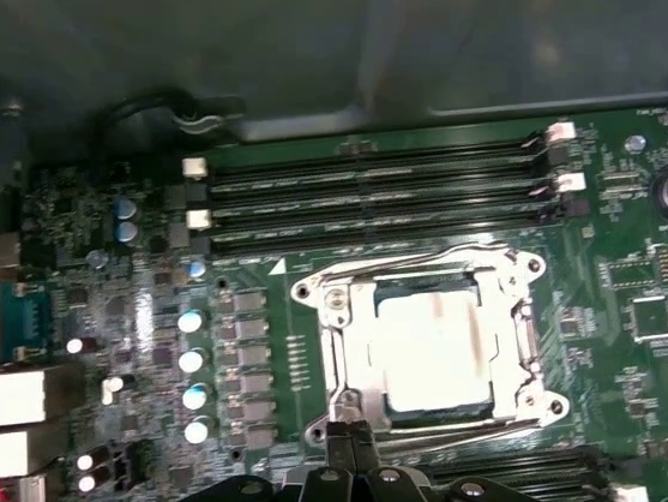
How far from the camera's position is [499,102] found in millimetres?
192

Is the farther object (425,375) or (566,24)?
(425,375)

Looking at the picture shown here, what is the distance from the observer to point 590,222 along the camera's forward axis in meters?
0.200

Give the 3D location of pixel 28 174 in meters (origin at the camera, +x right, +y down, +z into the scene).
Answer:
(-0.128, -0.032, 0.193)

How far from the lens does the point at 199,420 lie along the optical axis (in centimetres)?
17.6

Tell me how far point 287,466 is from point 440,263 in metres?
0.099

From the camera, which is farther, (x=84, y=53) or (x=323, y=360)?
(x=323, y=360)

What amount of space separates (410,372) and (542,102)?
0.122 metres

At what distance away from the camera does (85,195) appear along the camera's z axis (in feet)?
0.628

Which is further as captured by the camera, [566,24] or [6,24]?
[566,24]

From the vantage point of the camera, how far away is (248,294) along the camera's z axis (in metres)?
0.182

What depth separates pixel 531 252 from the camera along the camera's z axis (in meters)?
0.197

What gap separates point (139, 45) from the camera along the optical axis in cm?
13.0

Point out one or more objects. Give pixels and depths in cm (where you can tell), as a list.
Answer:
- thin wire lever (447, 440)
- cpu cover (345, 354): 18.3 cm

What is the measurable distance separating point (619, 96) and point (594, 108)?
10mm

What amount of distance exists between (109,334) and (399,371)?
115 millimetres

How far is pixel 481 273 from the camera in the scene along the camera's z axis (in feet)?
0.620

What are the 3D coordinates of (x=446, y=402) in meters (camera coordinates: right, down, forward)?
(0.042, 0.057, 0.180)
